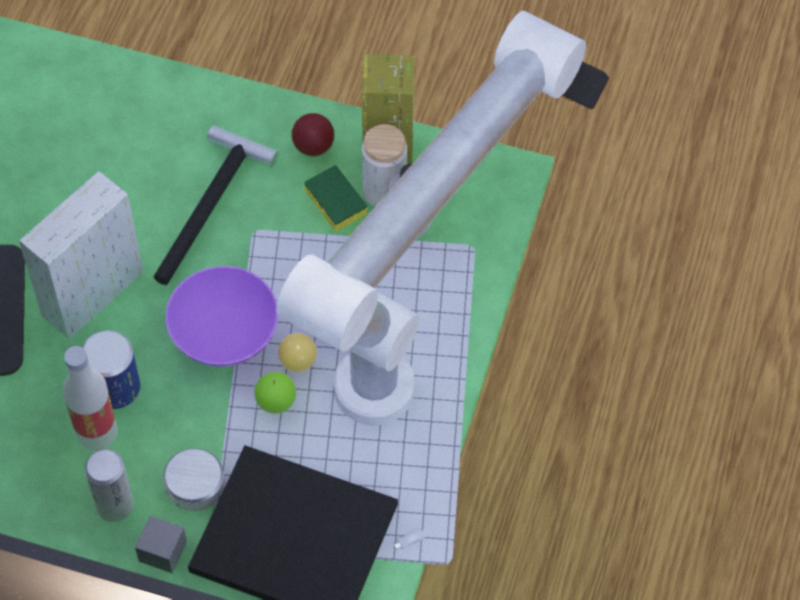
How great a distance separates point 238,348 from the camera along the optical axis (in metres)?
3.081

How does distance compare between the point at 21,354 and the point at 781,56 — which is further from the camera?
the point at 781,56

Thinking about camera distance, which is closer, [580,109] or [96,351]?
[96,351]

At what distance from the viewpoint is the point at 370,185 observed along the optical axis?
3160 mm

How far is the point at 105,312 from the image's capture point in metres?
3.118

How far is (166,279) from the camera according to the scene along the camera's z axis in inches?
122.95

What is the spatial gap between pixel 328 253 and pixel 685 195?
1.282 meters

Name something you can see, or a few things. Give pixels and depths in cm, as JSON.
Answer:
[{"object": "bowl", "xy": [222, 316], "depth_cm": 310.8}, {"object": "jar", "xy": [381, 160], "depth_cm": 309.2}]

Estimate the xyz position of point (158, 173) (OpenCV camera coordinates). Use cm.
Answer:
(-37.1, -19.4, 323.9)

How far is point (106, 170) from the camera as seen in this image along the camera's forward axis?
3.242 metres

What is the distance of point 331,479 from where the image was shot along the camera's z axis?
9.705ft

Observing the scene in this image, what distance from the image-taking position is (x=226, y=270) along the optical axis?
309.0cm

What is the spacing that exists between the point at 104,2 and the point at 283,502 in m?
1.848

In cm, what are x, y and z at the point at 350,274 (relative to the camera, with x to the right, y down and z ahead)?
(-6.2, -3.2, 263.8)

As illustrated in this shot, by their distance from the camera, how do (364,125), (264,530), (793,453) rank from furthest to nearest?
(793,453) > (364,125) > (264,530)

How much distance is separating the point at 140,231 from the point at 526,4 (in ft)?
5.058

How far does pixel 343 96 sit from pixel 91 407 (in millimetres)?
1602

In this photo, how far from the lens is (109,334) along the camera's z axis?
2975 mm
